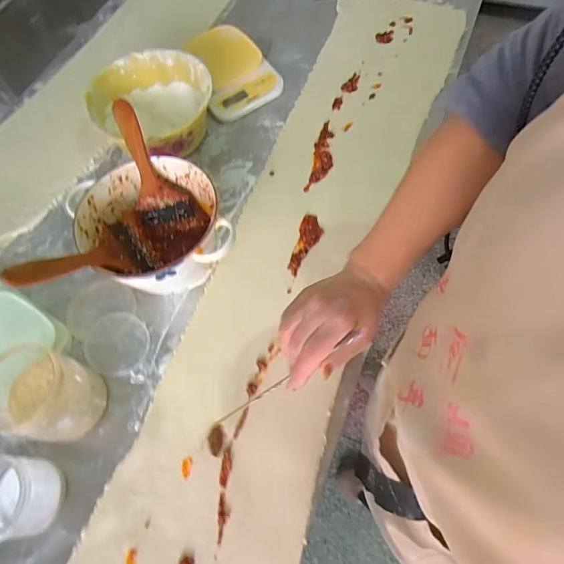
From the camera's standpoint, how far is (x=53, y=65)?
87.6cm

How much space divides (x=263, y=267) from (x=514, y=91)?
1.225ft

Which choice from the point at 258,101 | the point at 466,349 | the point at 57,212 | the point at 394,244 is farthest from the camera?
the point at 258,101

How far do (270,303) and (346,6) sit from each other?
0.691 metres

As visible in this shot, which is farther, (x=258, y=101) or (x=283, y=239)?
(x=258, y=101)

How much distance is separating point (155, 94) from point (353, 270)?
557 millimetres

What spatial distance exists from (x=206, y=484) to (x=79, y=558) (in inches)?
6.28

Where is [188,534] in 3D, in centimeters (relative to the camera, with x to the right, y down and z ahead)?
(-10.6, 28.6, 46.0)

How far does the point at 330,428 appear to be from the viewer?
502 mm

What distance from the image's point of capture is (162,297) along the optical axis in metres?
0.601

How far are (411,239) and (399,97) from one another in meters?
0.461

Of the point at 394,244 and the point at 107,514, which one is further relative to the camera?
the point at 107,514

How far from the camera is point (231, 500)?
0.469 meters

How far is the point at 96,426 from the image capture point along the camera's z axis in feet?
1.756

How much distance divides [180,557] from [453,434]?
0.380m

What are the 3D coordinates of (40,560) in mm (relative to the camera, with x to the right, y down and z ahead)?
(-282, 326, 475)

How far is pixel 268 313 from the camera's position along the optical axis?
0.571 metres

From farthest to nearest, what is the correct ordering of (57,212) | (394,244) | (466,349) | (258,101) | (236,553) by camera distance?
1. (258,101)
2. (57,212)
3. (236,553)
4. (394,244)
5. (466,349)

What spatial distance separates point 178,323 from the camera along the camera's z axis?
0.580 metres

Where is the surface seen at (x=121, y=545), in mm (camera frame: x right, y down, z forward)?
(-183, 300, 462)

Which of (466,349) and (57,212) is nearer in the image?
(466,349)

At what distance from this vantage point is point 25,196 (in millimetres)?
703

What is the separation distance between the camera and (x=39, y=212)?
2.256 ft
